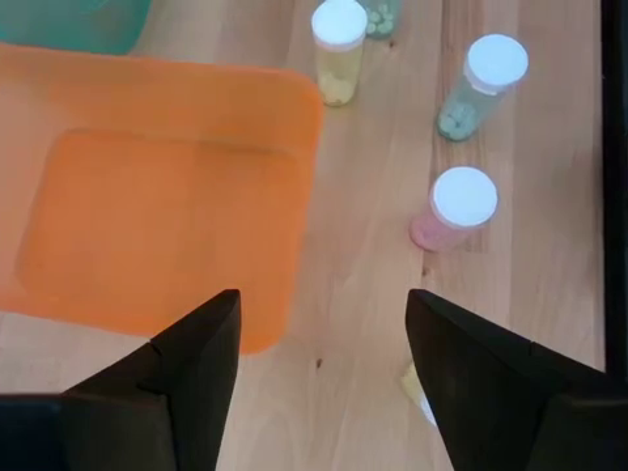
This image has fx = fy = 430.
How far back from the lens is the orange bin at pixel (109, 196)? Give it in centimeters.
25.2 centimeters

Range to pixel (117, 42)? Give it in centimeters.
26.5 centimeters

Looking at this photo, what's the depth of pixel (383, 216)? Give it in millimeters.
247 millimeters

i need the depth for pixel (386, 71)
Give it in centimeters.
27.0 centimeters

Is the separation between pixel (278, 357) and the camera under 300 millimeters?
yep

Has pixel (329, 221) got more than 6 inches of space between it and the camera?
yep

